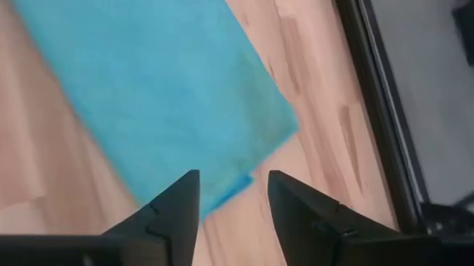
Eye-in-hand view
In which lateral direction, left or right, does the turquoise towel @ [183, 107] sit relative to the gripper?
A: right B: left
B
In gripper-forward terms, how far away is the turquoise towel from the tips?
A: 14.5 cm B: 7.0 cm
A
